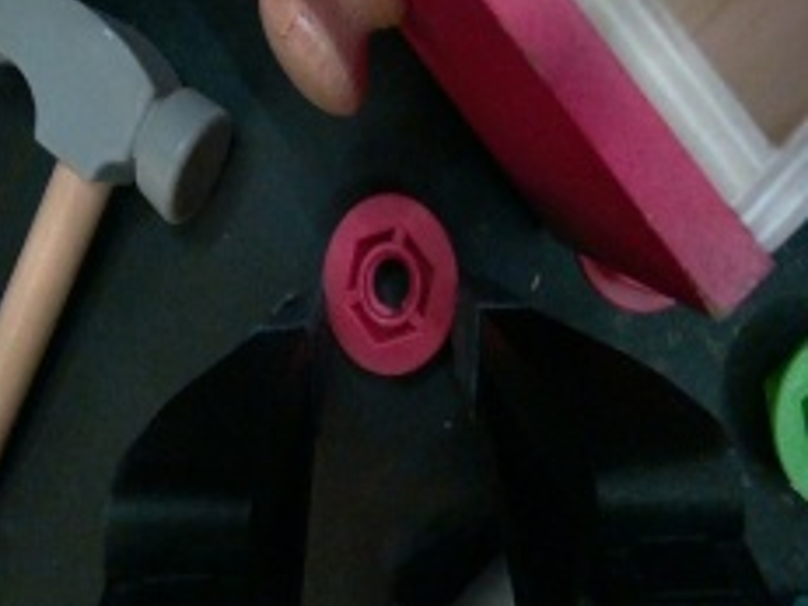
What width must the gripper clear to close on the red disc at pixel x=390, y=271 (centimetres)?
3.3

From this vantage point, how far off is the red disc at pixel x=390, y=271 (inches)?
5.7

